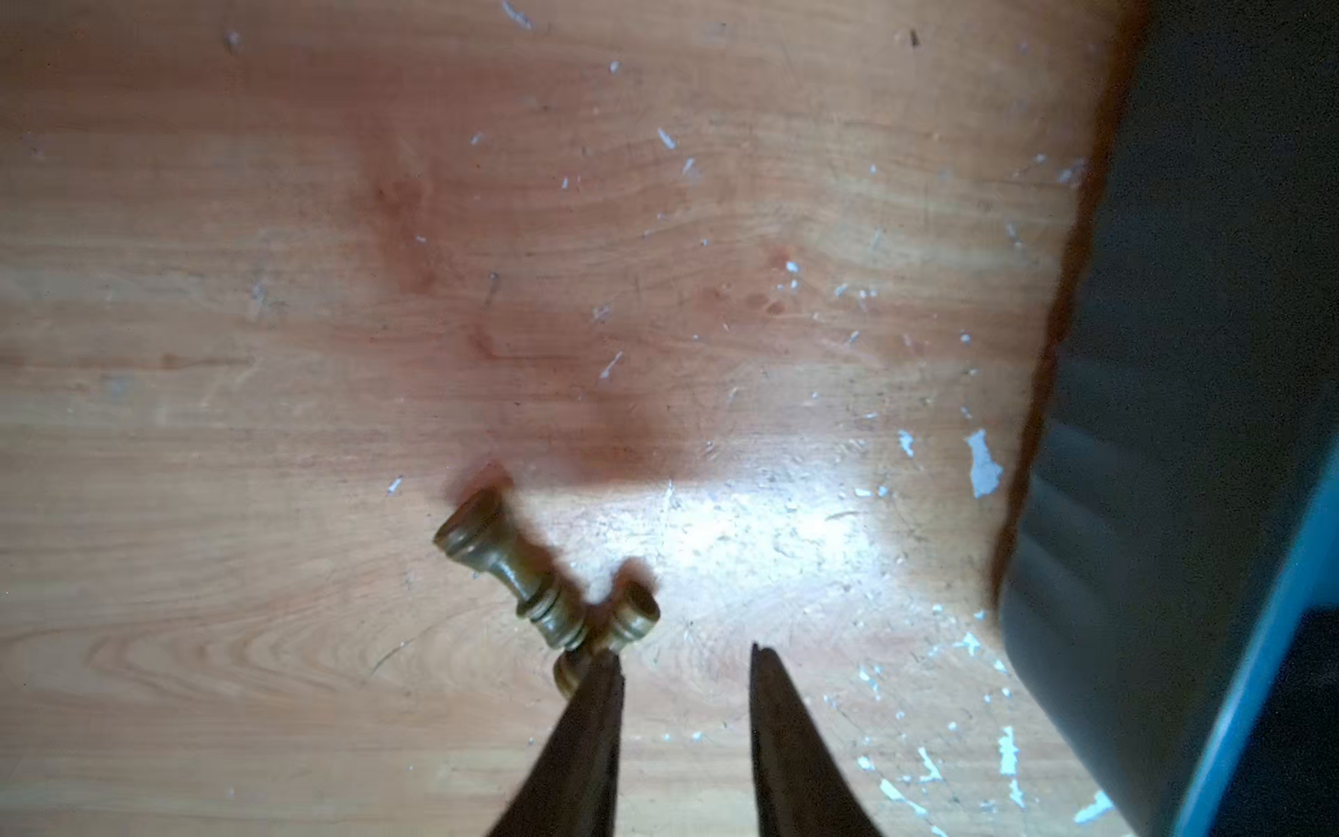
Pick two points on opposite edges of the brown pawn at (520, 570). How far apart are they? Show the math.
Real size ≈ 5.0 cm
Edge pixels: (458, 508), (586, 636)
Apparent size = √((586 - 458)² + (636 - 508)²) = 181 px
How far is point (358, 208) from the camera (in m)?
0.110
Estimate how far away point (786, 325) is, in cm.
12.3
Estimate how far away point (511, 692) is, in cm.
14.7
